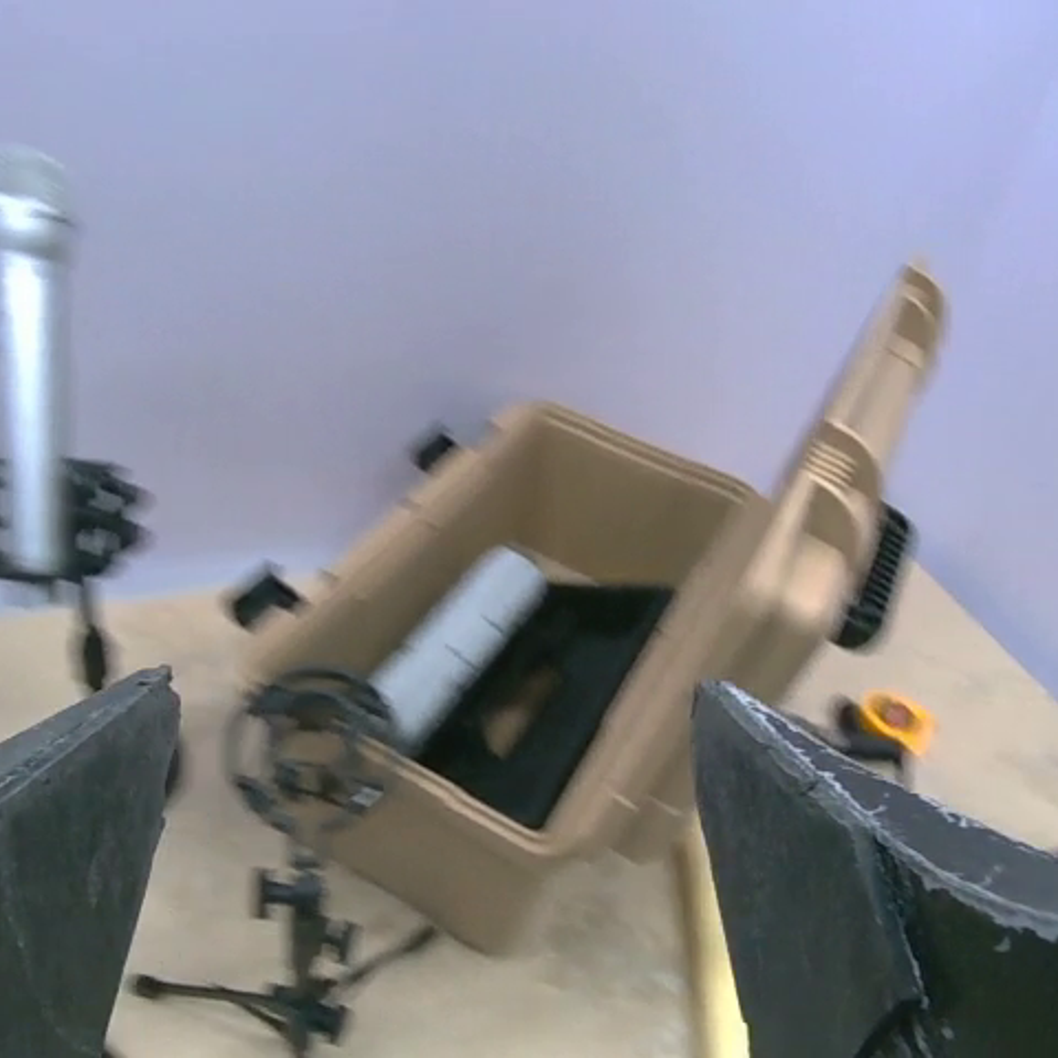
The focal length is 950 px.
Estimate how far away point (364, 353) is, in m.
0.831
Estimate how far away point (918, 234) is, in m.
0.969
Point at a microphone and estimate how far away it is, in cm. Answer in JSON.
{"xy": [14, 177], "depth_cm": 46.7}
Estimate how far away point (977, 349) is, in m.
1.023
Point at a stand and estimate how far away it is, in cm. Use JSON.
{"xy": [104, 534], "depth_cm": 51.2}
